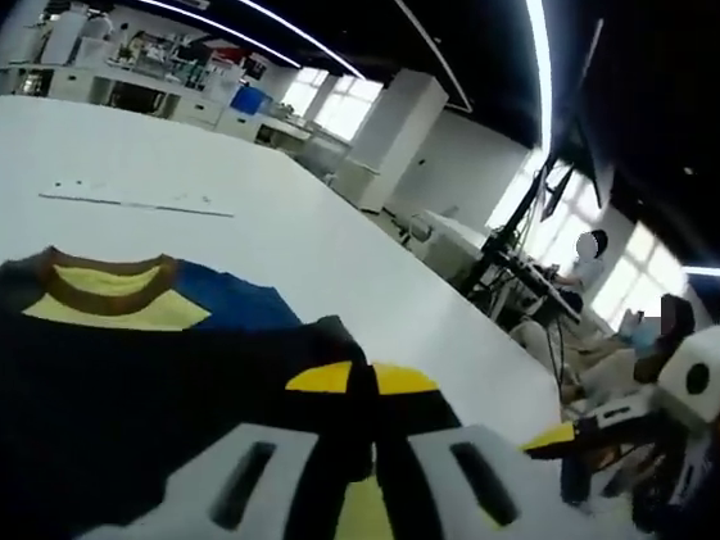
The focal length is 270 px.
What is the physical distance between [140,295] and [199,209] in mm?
194

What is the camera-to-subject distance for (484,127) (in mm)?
4252

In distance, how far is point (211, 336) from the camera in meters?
0.170

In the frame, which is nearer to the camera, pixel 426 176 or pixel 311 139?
pixel 311 139

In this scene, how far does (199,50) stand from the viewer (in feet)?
11.568

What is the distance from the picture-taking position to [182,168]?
15.33 inches

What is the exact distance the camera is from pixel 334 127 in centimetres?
547.1

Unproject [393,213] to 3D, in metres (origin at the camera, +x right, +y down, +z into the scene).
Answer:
(0.659, -1.108, 5.238)

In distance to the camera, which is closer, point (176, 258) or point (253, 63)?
point (176, 258)

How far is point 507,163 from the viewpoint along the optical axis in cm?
418.0

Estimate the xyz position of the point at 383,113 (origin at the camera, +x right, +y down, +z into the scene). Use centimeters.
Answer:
(40.9, -271.8, 415.7)

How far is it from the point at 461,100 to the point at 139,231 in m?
5.397

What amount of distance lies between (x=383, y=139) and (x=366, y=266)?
4294mm

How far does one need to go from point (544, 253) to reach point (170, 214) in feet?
15.954

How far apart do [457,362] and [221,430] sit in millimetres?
306

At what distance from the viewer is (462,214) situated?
15.211ft

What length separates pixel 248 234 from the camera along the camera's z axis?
1.120ft

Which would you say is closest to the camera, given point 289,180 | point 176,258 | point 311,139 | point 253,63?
point 176,258

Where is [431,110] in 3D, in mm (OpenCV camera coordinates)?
(1291, -2804, 4100)

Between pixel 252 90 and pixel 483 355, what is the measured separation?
8.563 ft

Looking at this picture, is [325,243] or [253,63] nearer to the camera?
[325,243]

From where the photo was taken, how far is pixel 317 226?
0.501m

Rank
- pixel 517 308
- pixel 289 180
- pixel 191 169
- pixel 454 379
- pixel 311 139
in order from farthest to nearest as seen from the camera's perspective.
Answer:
pixel 311 139, pixel 517 308, pixel 289 180, pixel 191 169, pixel 454 379
